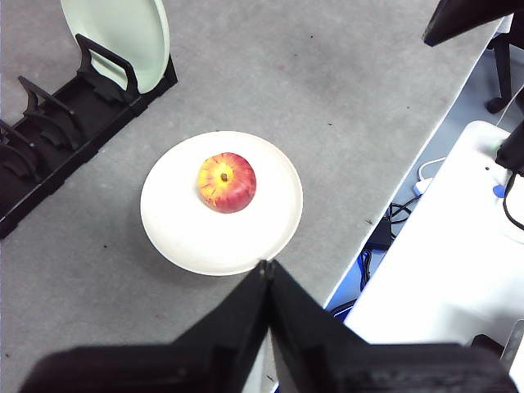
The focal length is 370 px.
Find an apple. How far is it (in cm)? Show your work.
Position in the image: (226, 182)
Edge pixels: (226, 152), (226, 212)
Size in pixels = 212 - 152 = 60 px
Real size ~ 7.6 cm
Depth = focal length * real size / size in pixels = 370 * 7.6 / 60 = 46.9 cm
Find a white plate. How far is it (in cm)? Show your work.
Position in the image: (205, 241)
Edge pixels: (141, 203), (302, 203)
Size in pixels = 302 - 141 = 161 px
Real size ~ 19.9 cm
Depth = focal length * real size / size in pixels = 370 * 19.9 / 161 = 45.7 cm
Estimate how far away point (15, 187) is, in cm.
48.8
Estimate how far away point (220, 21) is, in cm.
65.2
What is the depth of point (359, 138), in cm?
54.1
